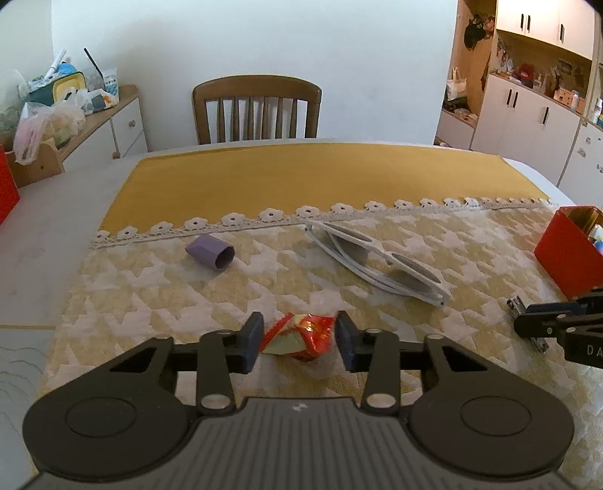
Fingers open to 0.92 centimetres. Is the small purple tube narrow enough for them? No
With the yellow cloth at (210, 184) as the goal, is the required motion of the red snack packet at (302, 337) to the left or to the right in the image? Left
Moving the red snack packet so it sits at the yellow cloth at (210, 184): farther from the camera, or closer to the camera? Farther
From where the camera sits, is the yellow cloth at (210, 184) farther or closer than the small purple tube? Farther
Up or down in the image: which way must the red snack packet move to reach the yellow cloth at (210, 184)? Up
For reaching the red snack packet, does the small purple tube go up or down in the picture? Down
